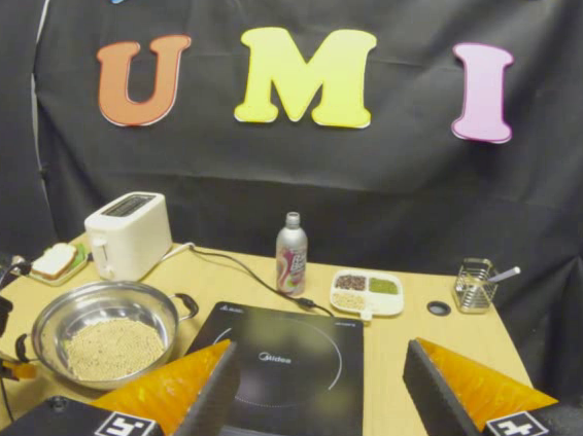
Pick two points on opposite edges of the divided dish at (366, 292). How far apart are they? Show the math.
Actual span ≈ 16.4 cm
Edge pixels: (330, 295), (405, 295)
Span in pixels = 405 − 330 = 75 px
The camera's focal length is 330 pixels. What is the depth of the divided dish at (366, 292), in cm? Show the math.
Depth = focal length × actual span ÷ span in pixels = 330 × 16.4 ÷ 75 = 72.2 cm
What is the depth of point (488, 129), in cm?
76.1
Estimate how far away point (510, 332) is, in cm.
95.7
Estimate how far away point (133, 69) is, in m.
0.787
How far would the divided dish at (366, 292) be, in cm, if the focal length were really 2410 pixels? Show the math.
Depth = focal length × actual span ÷ span in pixels = 2410 × 16.4 ÷ 75 = 527.0 cm
